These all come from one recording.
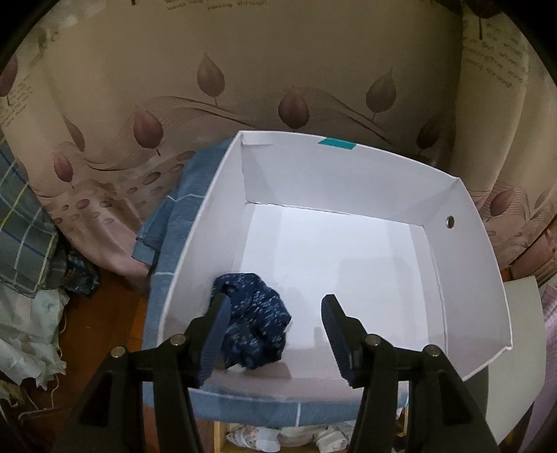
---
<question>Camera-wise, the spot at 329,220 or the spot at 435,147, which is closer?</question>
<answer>The spot at 329,220.</answer>
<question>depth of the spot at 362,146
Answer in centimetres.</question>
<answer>19.6 cm.</answer>
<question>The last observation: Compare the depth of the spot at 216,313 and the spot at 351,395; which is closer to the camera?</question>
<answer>The spot at 216,313.</answer>
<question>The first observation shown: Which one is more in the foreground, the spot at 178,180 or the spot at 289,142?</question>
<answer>The spot at 289,142.</answer>
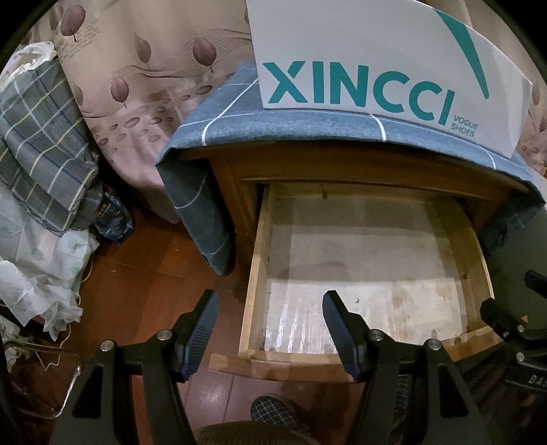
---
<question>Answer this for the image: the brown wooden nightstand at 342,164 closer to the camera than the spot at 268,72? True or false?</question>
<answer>False.</answer>
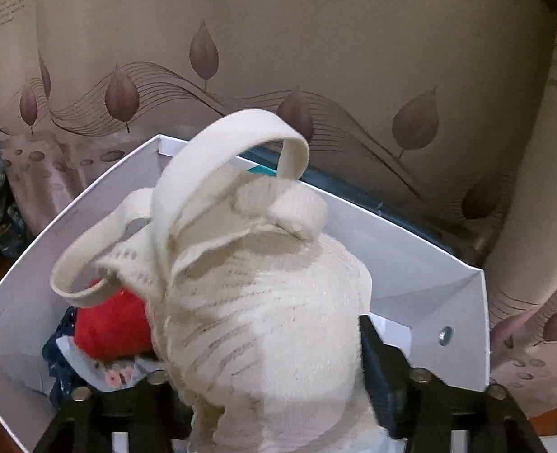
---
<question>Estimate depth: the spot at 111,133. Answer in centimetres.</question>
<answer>39.6 cm.</answer>
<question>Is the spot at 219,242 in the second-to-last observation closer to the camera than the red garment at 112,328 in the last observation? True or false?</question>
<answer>False.</answer>
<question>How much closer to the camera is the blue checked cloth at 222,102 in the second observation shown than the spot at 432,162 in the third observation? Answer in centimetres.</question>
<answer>12.4 cm.</answer>
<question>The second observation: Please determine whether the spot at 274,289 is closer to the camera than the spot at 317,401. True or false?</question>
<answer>True.</answer>
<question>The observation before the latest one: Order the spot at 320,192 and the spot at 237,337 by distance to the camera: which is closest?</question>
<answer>The spot at 320,192.</answer>
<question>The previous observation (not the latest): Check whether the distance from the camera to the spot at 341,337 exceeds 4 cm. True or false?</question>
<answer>True.</answer>
